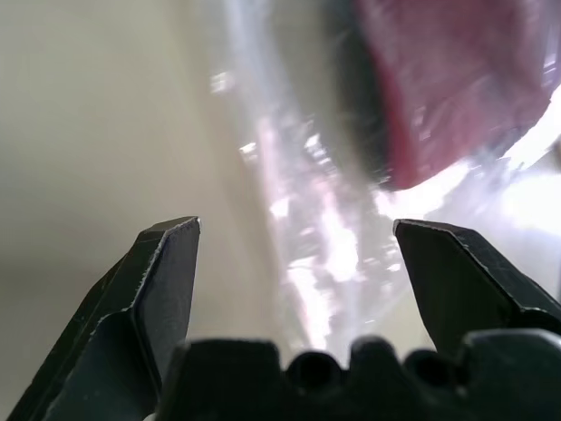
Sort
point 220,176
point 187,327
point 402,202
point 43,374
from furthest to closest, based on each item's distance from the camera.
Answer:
point 402,202 → point 220,176 → point 187,327 → point 43,374

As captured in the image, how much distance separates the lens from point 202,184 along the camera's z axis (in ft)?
0.380

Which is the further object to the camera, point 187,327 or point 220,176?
point 220,176

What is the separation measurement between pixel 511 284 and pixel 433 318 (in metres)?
0.024

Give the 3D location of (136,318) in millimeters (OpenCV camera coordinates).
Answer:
(-24, 18, 58)

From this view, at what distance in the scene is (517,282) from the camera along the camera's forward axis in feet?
0.207

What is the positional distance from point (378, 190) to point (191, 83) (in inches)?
3.89

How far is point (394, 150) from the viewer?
158mm

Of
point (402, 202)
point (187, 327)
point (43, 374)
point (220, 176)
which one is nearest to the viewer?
point (43, 374)

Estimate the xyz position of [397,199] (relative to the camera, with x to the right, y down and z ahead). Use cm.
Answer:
(5.8, -0.6, 18.0)

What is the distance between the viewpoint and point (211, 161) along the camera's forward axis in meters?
0.118

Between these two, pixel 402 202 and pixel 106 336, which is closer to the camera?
pixel 106 336

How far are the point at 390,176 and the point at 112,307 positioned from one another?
145 mm

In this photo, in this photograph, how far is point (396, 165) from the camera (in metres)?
0.161

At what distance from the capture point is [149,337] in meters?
0.062

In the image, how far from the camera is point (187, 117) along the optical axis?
0.374 ft

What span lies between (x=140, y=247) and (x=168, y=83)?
0.062 meters

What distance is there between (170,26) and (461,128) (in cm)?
13.4

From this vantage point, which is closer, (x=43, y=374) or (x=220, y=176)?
(x=43, y=374)

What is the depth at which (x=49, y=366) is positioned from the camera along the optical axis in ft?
0.171

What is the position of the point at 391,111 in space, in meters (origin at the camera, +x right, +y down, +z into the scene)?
(0.047, -0.042, 0.153)

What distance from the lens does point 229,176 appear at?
122 millimetres
